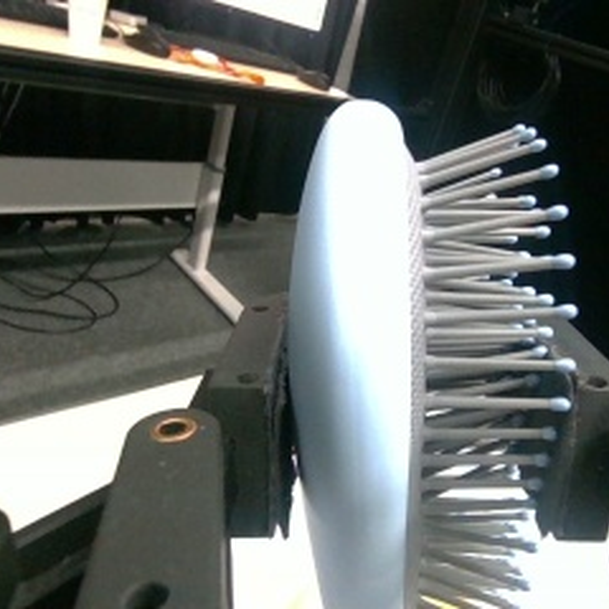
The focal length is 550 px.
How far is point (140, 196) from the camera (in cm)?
163.0
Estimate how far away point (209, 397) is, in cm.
8.2
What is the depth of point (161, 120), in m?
1.633
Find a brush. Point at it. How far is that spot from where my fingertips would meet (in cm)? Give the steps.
Where the fingertips would meet: at (394, 341), depth ≈ 11.4 cm
Brush: at (435, 506), depth ≈ 8.8 cm
Ahead = object depth - fingertip depth = 8.8 - 11.4 = -2.6 cm
Right of the fingertips ≈ 0.4 cm
Down from the fingertips ≈ 2.5 cm
Total distance = √(ahead² + right² + down²) = √((-2.6)² + 0.4² + 2.5²) = 3.6 cm
